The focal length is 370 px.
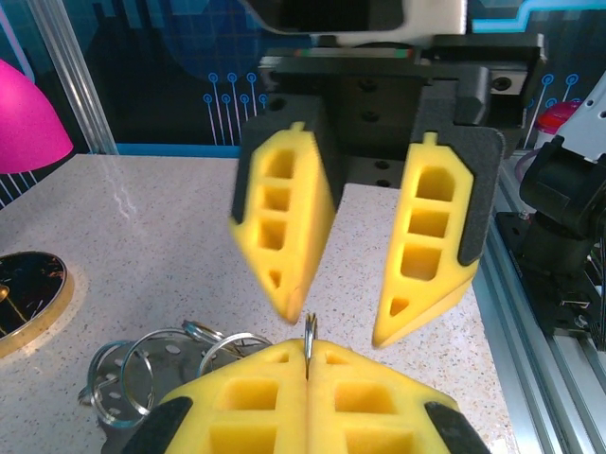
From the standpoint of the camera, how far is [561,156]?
350mm

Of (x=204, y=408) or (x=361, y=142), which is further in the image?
(x=361, y=142)

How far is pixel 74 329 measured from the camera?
0.391 m

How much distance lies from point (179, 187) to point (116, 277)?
0.687 ft

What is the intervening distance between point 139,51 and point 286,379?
2.470 feet

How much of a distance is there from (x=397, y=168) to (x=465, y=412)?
0.828 ft

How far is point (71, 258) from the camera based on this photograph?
48.3 cm

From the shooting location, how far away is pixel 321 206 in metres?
0.136

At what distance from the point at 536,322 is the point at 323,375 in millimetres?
386

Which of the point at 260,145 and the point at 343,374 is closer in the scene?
the point at 343,374

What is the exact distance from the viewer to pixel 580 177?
0.335m

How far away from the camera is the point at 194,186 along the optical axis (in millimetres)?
616

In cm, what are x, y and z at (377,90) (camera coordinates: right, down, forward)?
(2.5, -4.5, 12.3)

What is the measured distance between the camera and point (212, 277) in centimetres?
44.5

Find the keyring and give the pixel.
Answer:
(310, 338)

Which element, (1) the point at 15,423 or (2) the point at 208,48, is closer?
(1) the point at 15,423

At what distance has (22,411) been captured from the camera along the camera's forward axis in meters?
0.322

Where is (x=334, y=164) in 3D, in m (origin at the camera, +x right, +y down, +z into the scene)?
(0.013, -0.025, 0.149)
